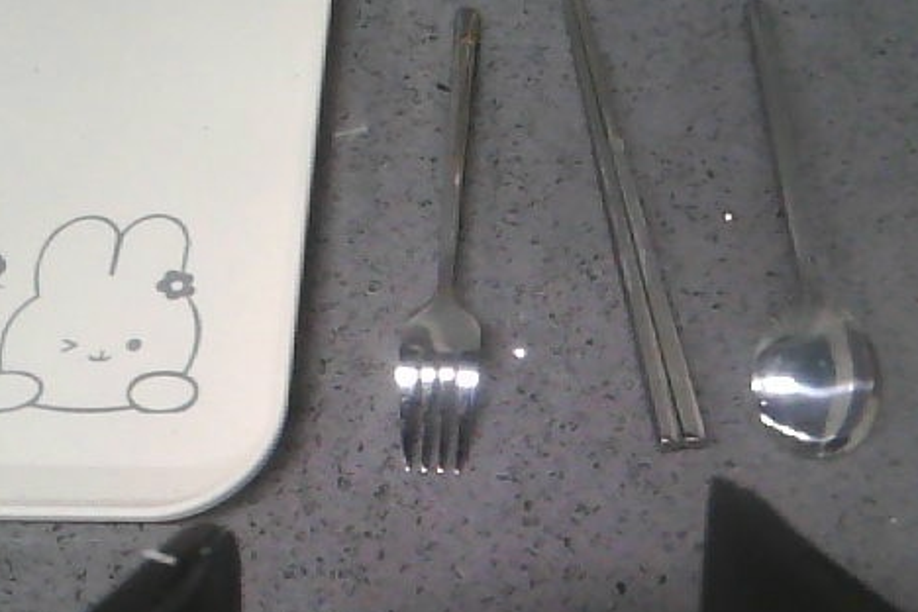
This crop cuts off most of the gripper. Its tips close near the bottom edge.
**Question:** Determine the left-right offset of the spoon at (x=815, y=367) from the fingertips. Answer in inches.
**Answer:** The left/right gap between the gripper fingers and the spoon at (x=815, y=367) measures 4.1 inches to the right.

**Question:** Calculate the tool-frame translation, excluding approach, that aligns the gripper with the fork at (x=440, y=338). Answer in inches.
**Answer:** The sideways and vertical offset from the gripper's axis to the fork at (x=440, y=338) is 0.4 inches to the left and 1.5 inches down.

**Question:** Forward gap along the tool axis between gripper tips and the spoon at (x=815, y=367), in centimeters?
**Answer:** Looking down the gripper's axis, the fingertips are behind the spoon at (x=815, y=367) by 17.2 centimeters.

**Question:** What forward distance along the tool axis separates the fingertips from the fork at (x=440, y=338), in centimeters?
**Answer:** The fingertips would draw level with the fork at (x=440, y=338) after a forward move of 17.9 centimeters.

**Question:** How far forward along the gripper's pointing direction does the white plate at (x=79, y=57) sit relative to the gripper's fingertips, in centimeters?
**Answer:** The approach depth from the fingertips to the white plate at (x=79, y=57) is about 26.8 centimeters.

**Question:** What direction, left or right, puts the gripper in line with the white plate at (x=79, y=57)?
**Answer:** To grasp the white plate at (x=79, y=57), the jaws have to slide left.

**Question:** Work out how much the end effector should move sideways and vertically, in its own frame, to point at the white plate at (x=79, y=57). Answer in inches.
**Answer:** To line the gripper up with the white plate at (x=79, y=57) in its own frame, it should move 5.7 inches to the left and 1.4 inches up.

